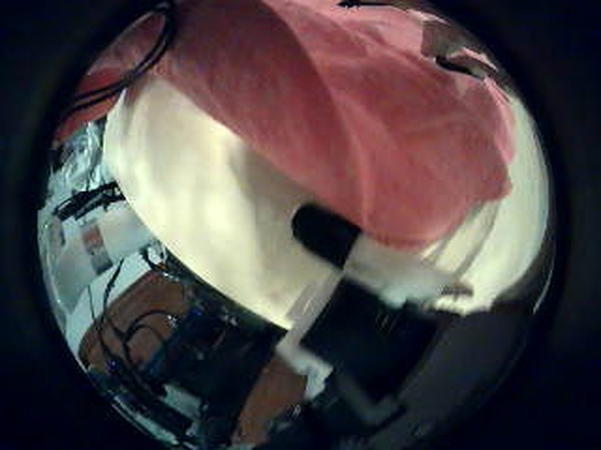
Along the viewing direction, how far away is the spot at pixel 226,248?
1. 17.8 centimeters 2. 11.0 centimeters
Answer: 2.
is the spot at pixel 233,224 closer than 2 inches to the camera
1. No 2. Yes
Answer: 1.
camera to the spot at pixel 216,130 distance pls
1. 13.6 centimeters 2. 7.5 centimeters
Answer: 2.
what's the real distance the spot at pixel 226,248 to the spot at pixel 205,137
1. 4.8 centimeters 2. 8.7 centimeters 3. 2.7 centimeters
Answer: 2.
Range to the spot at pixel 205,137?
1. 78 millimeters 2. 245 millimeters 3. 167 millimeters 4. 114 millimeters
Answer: 1.
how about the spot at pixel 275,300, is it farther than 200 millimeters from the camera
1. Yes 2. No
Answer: 2.
